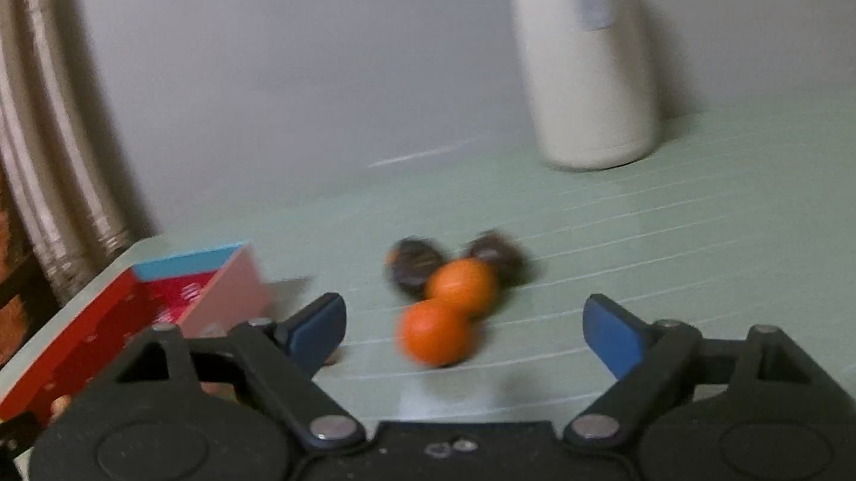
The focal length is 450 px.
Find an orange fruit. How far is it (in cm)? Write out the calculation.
Position in the image: (435, 335)
Edges: (400, 317), (470, 352)
Size in pixels = √((470 − 400)² + (352 − 317)²) = 78 px
Physical size ≈ 4.3 cm
Depth = focal length × physical size / size in pixels = 450 × 4.3 / 78 = 24.8 cm
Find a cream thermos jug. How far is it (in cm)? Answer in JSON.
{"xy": [584, 59], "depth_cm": 37.9}
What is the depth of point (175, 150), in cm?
62.6
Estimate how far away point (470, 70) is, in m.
0.528
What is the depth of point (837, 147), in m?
0.320
